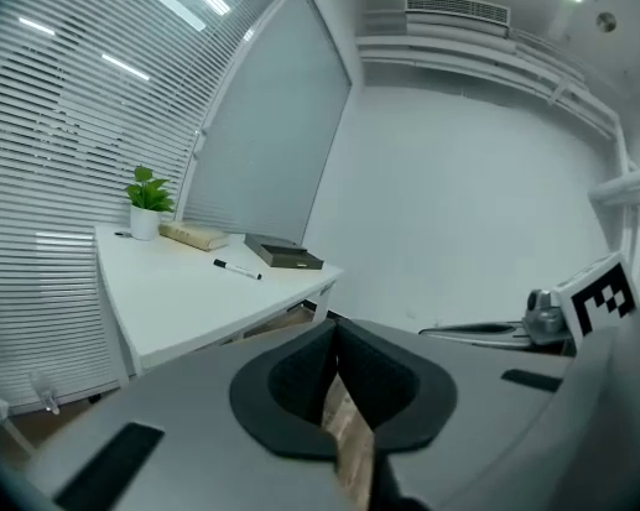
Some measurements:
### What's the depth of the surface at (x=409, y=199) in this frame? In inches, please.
Roughly 56.8 inches from the viewpoint.

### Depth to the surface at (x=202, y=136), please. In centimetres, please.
Roughly 60.8 centimetres from the viewpoint.

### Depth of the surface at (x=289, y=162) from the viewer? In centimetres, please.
115.6 centimetres.

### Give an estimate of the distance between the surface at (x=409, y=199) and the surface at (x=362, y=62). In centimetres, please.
That's roughly 157.0 centimetres.

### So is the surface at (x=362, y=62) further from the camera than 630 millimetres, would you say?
yes

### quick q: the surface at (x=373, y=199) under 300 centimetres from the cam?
yes

